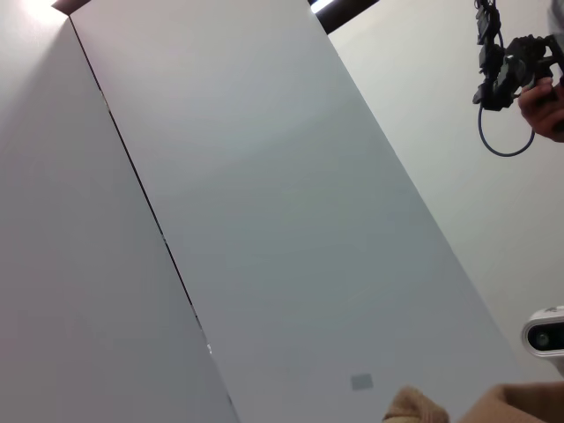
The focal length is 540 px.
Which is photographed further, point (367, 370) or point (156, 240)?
point (156, 240)

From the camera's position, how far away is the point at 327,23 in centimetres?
280.3

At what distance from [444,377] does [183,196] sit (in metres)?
0.522

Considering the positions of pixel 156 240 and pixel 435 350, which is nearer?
pixel 435 350

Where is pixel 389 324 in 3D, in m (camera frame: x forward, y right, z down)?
(0.813, 0.172, 0.167)

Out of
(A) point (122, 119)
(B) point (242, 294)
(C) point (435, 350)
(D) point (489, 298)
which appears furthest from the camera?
(D) point (489, 298)

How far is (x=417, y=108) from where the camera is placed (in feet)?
7.127

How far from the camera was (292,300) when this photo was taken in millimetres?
873

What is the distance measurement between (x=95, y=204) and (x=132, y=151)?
7.52 inches

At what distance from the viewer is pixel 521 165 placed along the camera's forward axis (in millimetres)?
1999

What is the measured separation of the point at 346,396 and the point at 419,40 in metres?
1.759

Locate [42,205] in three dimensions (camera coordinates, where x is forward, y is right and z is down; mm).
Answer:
(742, -320, -11)

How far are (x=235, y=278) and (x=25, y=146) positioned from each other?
382 mm

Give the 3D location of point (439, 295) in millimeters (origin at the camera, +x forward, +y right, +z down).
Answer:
(795, 240, 120)

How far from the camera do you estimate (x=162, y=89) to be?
3.305ft

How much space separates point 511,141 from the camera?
203.2cm

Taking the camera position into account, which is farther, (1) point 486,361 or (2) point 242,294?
(2) point 242,294

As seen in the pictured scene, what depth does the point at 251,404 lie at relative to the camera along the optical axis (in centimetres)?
87.8

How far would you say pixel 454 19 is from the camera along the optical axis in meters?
2.158

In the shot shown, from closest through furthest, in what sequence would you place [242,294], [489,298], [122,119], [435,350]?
[435,350]
[242,294]
[122,119]
[489,298]

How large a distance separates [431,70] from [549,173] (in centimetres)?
60.0

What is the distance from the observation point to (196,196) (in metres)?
0.957

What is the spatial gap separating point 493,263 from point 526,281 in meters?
0.127
